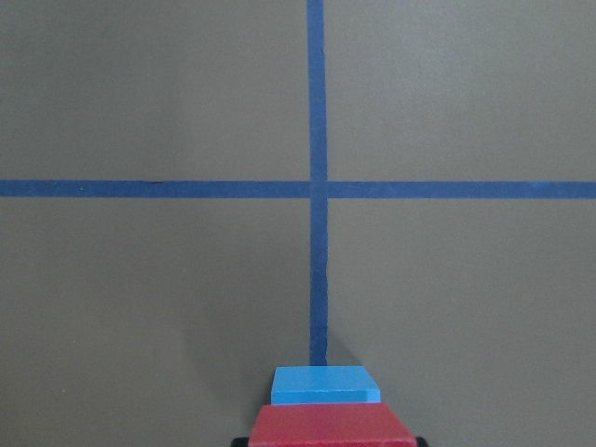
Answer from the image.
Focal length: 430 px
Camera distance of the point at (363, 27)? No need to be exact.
Around 10 in.
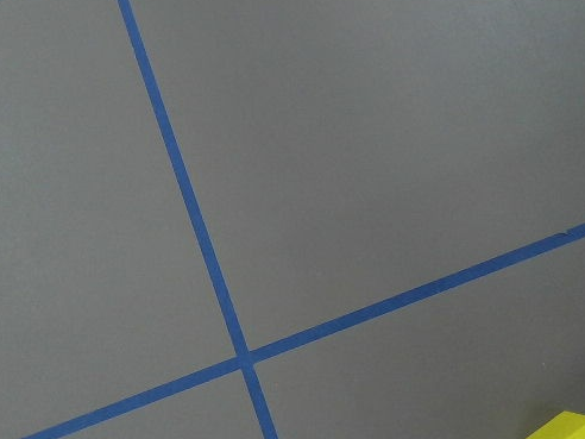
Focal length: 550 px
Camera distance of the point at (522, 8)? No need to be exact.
Around 19 in.
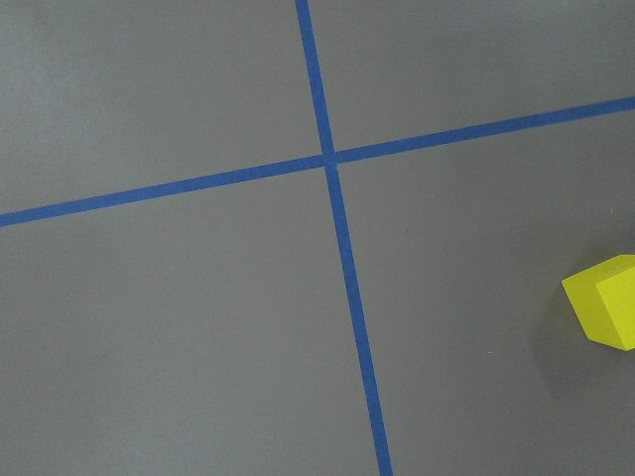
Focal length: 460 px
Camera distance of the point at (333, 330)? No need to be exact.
Around 14 in.
